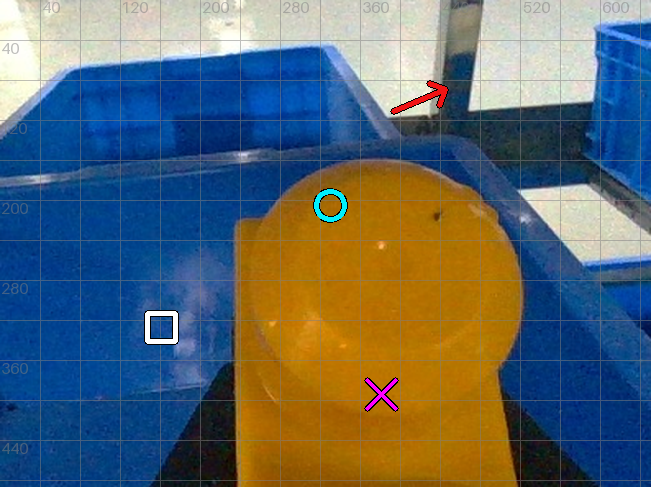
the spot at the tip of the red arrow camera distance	81.3 centimeters.
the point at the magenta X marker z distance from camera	6.3 centimeters.
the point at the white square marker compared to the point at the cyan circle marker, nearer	The point at the cyan circle marker.
